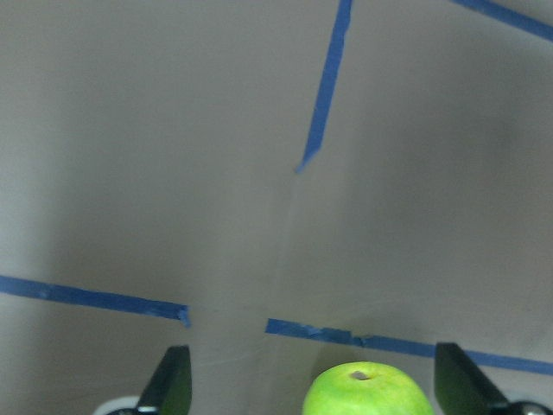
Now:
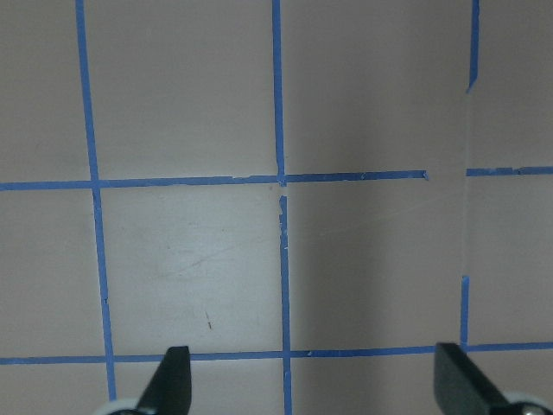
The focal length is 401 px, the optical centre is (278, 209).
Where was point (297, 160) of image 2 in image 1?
out of view
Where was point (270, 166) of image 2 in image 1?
out of view
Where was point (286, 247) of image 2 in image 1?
out of view
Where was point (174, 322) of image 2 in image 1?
out of view
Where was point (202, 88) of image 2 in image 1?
out of view
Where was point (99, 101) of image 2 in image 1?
out of view
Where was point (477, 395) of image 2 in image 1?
on the gripper
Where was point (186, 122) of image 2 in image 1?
out of view
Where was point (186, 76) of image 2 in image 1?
out of view
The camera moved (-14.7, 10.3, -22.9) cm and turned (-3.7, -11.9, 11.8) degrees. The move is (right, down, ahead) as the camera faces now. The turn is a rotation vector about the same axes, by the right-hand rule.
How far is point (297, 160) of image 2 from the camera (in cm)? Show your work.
In image 1: out of view, so can't triangulate
Depth ≈ 50.9 cm
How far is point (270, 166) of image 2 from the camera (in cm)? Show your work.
In image 1: out of view, so can't triangulate
Depth ≈ 51.0 cm
